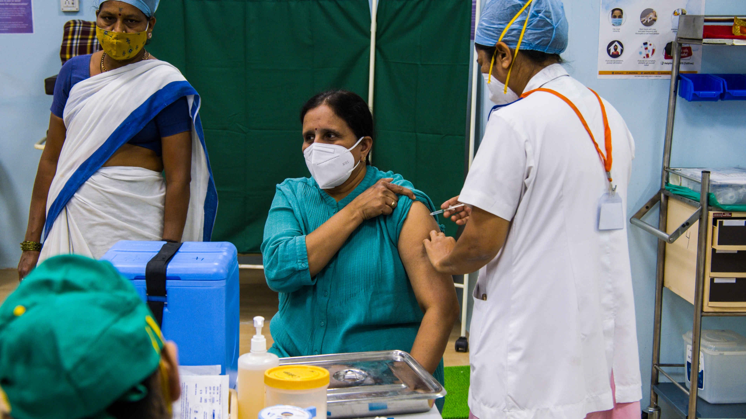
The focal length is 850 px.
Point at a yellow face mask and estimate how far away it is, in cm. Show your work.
Position in the image: (121, 42)
Edge pixels: (98, 41), (144, 45)
Size in the image = √((144 − 98)² + (45 − 41)²) = 46 px
True size ≈ 14.1 cm
Distance from the camera = focal length × true size ÷ size in the image = 850 × 14.1 ÷ 46 = 260.5 cm
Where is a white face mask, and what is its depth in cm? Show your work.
Position in the image: (330, 163)
Edge pixels: (306, 163), (359, 163)
Size in the image = 359 − 306 = 53 px
True size ≈ 14.9 cm
Distance from the camera = focal length × true size ÷ size in the image = 850 × 14.9 ÷ 53 = 239.0 cm
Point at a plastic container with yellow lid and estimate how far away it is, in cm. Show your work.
Position in the image: (298, 388)
Edge pixels: (264, 380), (325, 394)
Size in the image = √((325 − 264)² + (394 − 380)²) = 63 px
True size ≈ 12.5 cm
Distance from the camera = focal length × true size ÷ size in the image = 850 × 12.5 ÷ 63 = 168.7 cm
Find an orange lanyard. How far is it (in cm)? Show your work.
Position in the image: (585, 124)
Edge pixels: (542, 87), (610, 186)
Size in the image = √((610 − 542)² + (186 − 87)²) = 120 px
True size ≈ 29.0 cm
Distance from the camera = focal length × true size ÷ size in the image = 850 × 29.0 ÷ 120 = 205.4 cm
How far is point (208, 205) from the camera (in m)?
2.893
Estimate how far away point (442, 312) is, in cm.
221.6
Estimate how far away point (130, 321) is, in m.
1.228
